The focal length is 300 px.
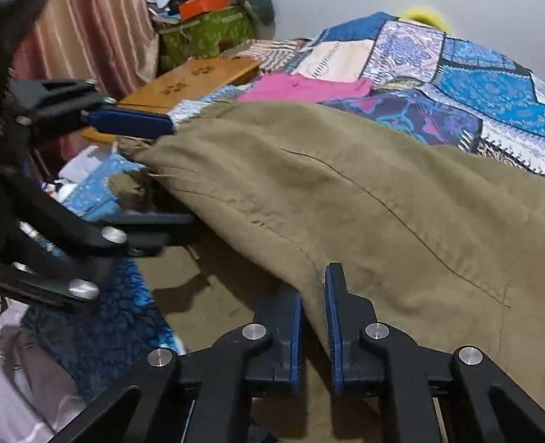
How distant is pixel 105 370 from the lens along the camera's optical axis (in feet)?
0.46

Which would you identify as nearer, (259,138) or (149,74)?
(259,138)

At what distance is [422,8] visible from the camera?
1096 mm

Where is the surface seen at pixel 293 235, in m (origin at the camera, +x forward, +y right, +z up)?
(0.140, 0.010, -0.006)

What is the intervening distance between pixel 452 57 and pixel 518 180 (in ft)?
1.68

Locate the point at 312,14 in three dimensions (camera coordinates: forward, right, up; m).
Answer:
(1.431, 0.200, 1.189)

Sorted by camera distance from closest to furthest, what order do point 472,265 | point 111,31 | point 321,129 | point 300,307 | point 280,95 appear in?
point 300,307, point 472,265, point 321,129, point 280,95, point 111,31

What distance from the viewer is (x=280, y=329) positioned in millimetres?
86

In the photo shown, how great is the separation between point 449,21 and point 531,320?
159.1 cm

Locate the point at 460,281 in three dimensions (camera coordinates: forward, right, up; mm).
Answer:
(138, 100, -34)

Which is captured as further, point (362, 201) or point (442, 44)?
point (442, 44)

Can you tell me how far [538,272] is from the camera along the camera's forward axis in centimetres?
13.1

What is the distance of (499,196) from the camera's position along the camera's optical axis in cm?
16.3

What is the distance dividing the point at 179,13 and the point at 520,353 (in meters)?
1.85

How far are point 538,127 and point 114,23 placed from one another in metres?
1.96

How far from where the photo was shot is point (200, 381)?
0.221ft

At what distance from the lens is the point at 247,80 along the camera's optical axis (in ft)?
2.76

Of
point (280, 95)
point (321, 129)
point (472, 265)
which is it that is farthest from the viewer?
point (280, 95)

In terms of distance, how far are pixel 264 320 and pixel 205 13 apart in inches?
66.81

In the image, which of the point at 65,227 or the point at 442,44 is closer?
the point at 65,227

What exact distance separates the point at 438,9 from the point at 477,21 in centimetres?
21.6

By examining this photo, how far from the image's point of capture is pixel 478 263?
0.471 feet

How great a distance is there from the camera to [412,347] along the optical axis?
2.71 inches
